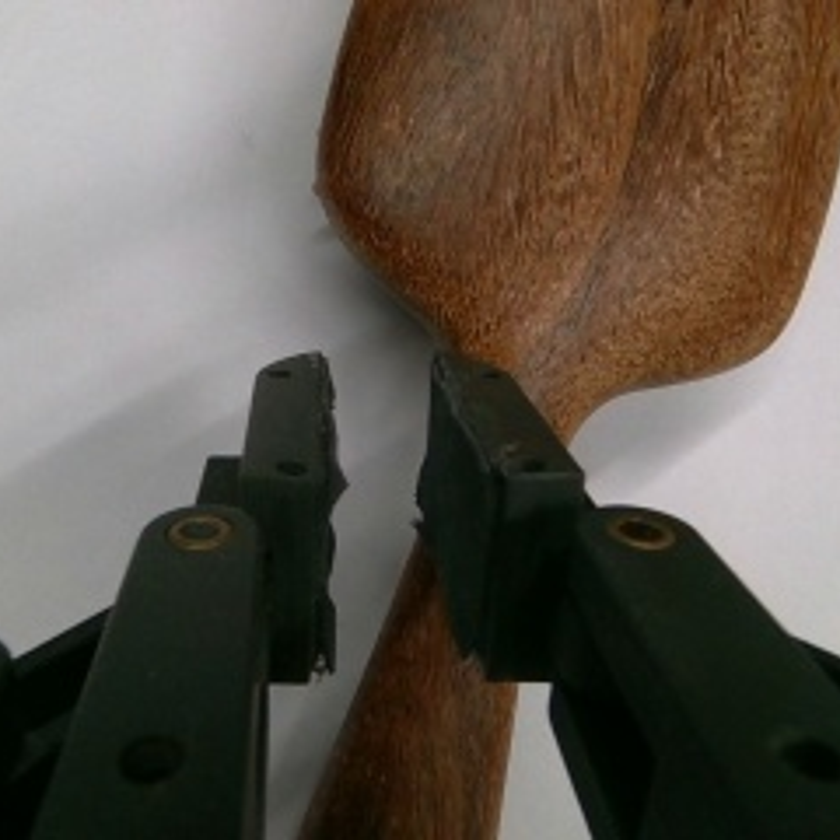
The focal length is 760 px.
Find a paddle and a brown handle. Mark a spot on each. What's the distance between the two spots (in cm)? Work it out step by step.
Paddle: pixel (579, 148), depth: about 10.9 cm
Brown handle: pixel (411, 782), depth: about 10.8 cm
Difference in the image plane: about 9.4 cm
Depth difference = 10.9 - 10.8 = 0.1 cm
Straight-line distance = sqrt(difference in the image plane^2 + depth difference^2) = sqrt(9.4^2 + 0.1^2) = 9.4 cm
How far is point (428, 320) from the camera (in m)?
0.108
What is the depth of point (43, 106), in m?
0.142
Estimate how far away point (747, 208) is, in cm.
11.4
